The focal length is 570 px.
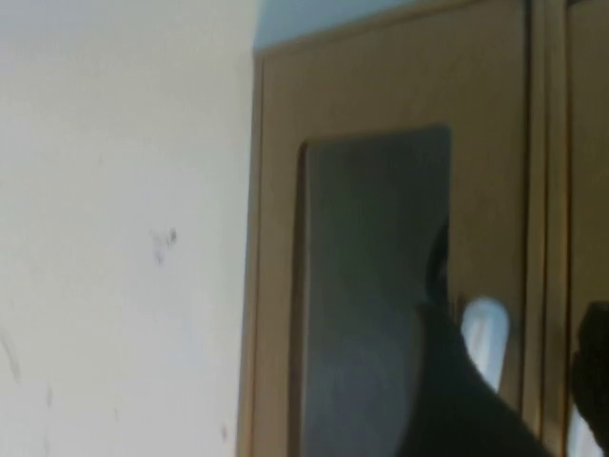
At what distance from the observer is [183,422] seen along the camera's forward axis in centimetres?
26.6

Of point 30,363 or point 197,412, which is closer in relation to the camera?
point 30,363

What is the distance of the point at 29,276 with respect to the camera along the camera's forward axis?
0.213m

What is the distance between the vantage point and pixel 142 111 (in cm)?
25.1

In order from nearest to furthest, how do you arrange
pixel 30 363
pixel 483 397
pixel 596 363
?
pixel 483 397
pixel 596 363
pixel 30 363

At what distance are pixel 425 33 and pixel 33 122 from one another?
0.153m

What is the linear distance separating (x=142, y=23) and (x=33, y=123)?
0.070m

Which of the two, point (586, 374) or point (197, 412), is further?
point (197, 412)

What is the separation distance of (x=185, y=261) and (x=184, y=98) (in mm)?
76

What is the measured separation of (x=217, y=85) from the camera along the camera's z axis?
28.4 cm

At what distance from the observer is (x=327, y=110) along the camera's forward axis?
0.262m

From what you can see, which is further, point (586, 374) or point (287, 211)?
point (287, 211)

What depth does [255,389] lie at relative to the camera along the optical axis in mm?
282

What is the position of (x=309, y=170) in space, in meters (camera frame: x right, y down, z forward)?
(0.006, -0.030, 0.271)

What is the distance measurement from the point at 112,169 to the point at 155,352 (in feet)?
0.268

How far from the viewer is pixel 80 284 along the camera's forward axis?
0.228 m

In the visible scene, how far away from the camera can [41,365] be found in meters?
0.216

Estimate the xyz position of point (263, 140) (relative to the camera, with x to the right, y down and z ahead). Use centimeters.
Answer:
(-1.7, -4.8, 29.0)

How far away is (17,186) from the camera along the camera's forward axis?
21.0 cm

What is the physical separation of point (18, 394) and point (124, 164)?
9.8 centimetres

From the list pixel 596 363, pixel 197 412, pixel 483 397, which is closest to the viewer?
pixel 483 397

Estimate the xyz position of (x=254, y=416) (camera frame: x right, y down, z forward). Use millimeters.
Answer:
(-21, 89, 281)

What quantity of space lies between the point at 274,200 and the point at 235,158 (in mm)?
30
